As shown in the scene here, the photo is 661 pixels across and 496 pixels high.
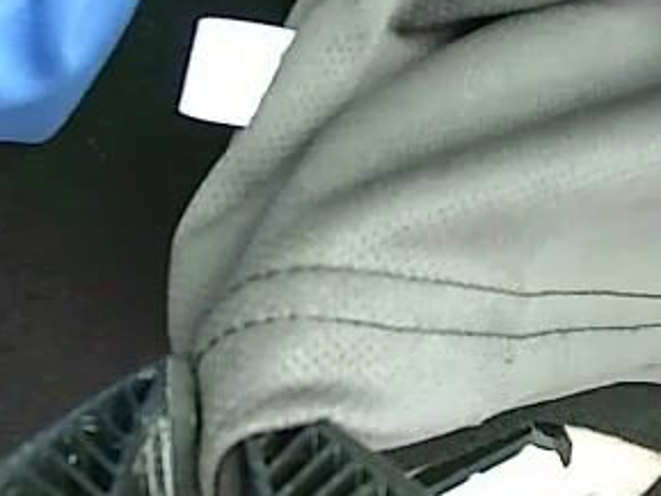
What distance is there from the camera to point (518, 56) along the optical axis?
174 mm

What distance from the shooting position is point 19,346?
0.23 m

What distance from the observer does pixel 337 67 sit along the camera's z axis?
16.2 cm

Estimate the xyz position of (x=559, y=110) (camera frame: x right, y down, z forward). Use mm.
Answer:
(39, -24, 181)

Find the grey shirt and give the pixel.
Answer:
(616, 172)

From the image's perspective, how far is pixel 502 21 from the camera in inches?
6.88

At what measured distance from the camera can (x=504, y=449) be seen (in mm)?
269

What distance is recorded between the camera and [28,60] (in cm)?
13.7

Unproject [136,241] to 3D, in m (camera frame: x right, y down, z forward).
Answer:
(-0.041, -0.001, 0.218)

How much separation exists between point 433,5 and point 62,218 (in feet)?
0.30

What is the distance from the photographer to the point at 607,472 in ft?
0.95

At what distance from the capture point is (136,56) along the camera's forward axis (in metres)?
0.20
